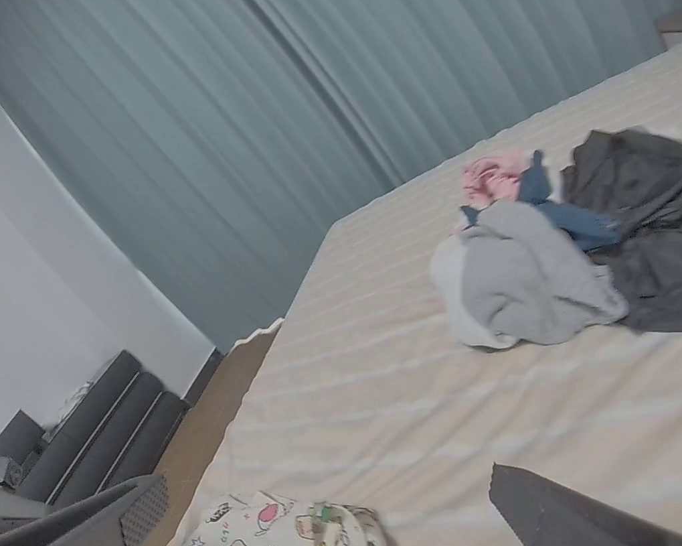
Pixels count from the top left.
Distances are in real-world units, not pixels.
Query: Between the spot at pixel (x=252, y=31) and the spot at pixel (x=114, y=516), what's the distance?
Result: Just about 1.654 m.
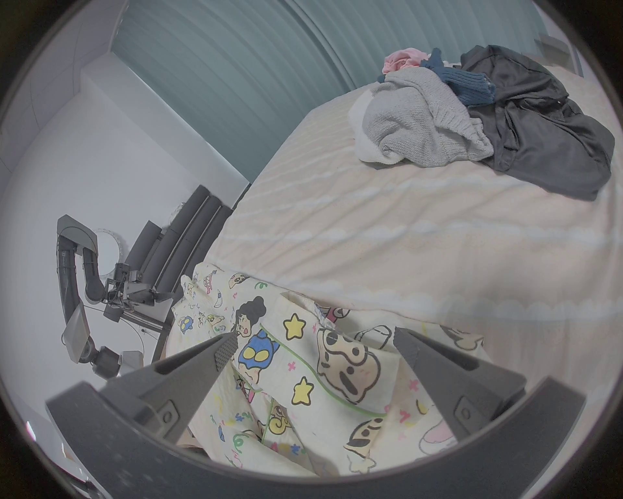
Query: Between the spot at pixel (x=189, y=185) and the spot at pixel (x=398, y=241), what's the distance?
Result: Just about 2.092 m.
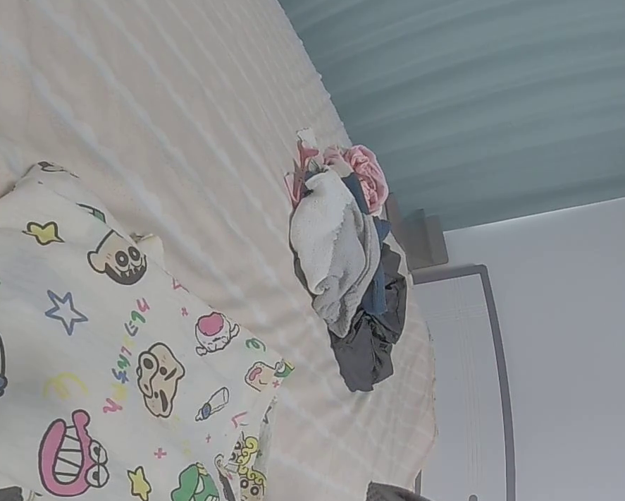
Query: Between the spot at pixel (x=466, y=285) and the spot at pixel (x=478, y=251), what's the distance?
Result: Just about 0.248 m.
